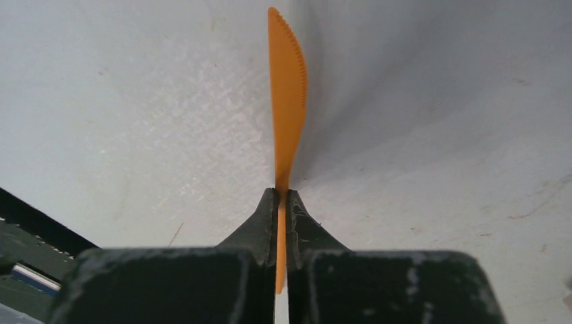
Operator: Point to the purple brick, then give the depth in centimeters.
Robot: I don't see the purple brick anywhere in the frame.
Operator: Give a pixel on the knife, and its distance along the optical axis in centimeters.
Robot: (287, 101), 12.0 cm
